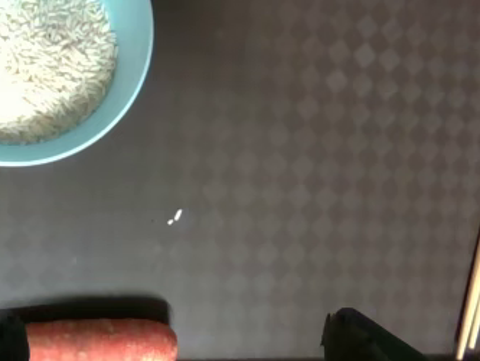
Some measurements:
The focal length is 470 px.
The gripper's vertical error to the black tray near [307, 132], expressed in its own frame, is 31 mm down.
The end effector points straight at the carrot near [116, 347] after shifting 28 mm to the left and 112 mm down.
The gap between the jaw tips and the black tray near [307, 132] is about 209 mm.
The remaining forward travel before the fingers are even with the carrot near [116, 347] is 101 mm.
